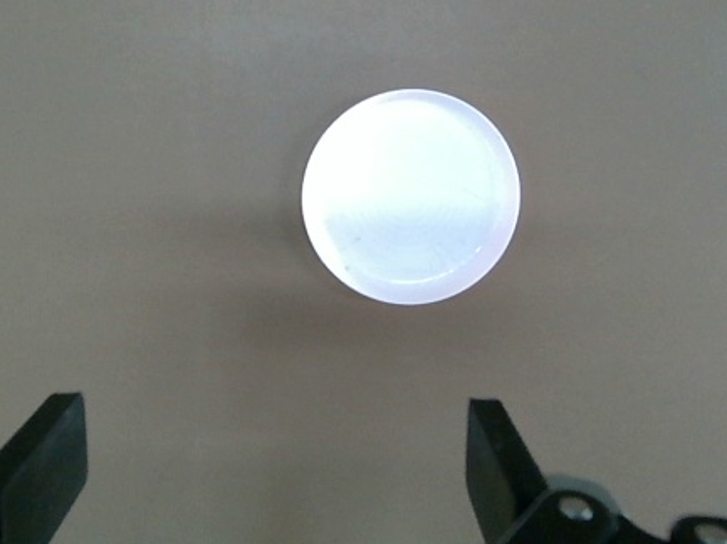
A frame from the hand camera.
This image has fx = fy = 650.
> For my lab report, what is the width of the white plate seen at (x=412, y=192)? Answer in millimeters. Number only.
185
